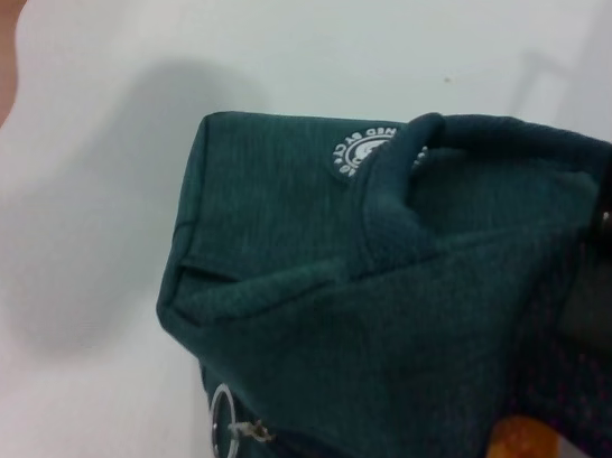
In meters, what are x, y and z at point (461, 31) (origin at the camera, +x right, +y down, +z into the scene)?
(0.094, -0.120, 0.413)

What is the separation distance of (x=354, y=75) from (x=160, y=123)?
4.47 inches

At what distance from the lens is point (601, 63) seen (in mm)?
427

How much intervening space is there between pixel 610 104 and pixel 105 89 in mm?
301

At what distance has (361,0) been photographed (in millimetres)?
407

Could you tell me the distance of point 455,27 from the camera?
1.356ft

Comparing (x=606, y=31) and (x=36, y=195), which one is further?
(x=606, y=31)

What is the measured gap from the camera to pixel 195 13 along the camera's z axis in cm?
38.7

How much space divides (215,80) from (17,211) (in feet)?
0.404

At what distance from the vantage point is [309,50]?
391 mm

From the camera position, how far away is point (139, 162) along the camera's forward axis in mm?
357

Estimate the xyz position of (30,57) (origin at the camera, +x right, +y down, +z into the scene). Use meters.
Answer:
(-0.143, -0.089, 0.361)

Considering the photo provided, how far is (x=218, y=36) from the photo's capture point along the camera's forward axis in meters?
0.385

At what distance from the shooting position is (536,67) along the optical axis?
41.7 cm

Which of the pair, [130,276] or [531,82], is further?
[531,82]

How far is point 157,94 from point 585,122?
25.5cm

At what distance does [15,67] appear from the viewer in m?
0.358

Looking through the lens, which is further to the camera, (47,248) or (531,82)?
(531,82)

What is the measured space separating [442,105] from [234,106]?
12.1cm

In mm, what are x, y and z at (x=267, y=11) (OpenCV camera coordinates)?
(-22, -126, 394)

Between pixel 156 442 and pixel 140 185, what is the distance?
0.128 meters
